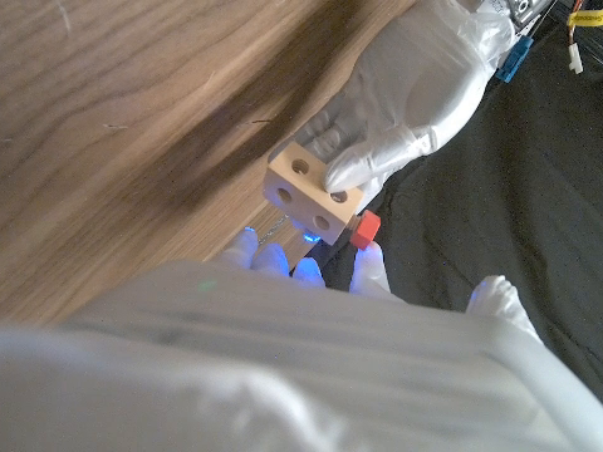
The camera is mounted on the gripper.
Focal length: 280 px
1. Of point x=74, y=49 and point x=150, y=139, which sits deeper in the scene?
point x=150, y=139
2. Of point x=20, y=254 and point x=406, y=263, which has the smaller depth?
point x=20, y=254
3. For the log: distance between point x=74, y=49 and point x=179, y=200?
4.9 in
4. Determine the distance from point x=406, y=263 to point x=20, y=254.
25.2 in
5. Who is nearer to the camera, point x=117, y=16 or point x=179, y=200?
point x=117, y=16
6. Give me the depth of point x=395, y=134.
7.4 in
